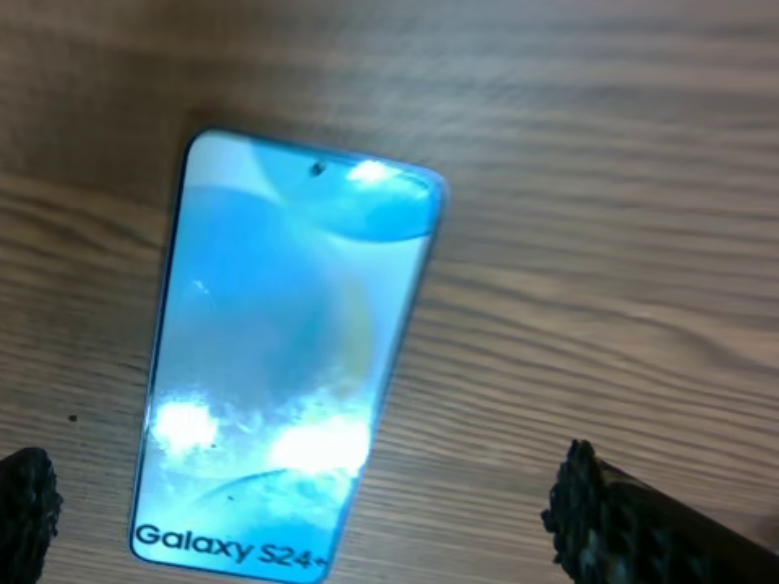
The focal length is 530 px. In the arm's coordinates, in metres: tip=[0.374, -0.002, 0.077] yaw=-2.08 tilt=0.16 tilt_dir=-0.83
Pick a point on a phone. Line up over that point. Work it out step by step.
Phone: at (304, 226)
Going straight down, the gripper lands at: (300, 333)
Error right in the image ≈ 0.002 m
Error up in the image ≈ 0.033 m
Image right, in the arm's axes = (cos(yaw), sin(yaw)) = (cos(-2.08), sin(-2.08)) = (-0.487, -0.873)
Image up, in the arm's axes = (-sin(yaw), cos(yaw)) = (0.873, -0.487)
Move = error right × image right + error up × image up = 0.002 × (-0.487, -0.873) + 0.033 × (0.873, -0.487) = (0.028, -0.018) m
Target = tip + move = (0.374, -0.002) + (0.028, -0.018) = (0.402, -0.020) m
Distance to move = √(0.028² + (-0.018)²) = 0.033 m
Lined up before moving (within 0.02 m)? 0.033 ≥ 0.02, so no
